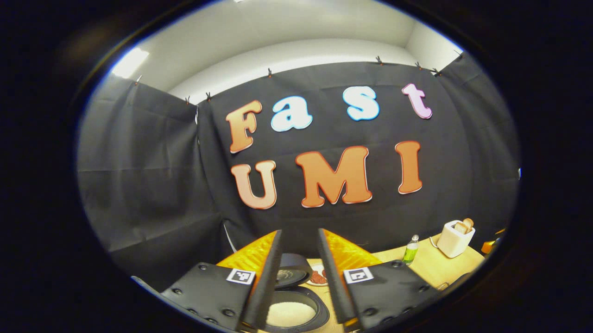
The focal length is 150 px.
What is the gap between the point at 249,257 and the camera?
0.293ft

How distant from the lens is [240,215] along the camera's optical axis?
973mm

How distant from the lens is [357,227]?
0.679 m

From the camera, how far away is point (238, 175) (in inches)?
35.37

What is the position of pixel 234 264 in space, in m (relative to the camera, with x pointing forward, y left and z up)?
(0.077, 0.044, -0.079)

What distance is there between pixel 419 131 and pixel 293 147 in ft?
2.289

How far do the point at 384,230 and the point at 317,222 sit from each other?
0.381 metres

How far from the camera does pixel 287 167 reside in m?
0.784

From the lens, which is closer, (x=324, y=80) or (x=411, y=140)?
(x=411, y=140)

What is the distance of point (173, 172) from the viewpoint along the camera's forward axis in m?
0.658

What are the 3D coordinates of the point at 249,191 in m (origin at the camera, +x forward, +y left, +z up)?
(0.882, 0.291, -0.176)

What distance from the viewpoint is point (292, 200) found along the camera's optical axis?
790mm

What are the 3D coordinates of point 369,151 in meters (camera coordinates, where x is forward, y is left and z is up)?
(0.651, -0.352, 0.085)

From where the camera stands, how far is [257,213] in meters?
0.876

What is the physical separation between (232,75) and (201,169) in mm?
1017

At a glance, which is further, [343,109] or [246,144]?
[246,144]

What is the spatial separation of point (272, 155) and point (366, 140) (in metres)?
0.503

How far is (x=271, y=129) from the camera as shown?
2.646ft

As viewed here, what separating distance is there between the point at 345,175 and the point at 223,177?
79.4 cm

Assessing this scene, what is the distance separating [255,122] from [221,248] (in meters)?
1.024

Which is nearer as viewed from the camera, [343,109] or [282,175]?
[343,109]
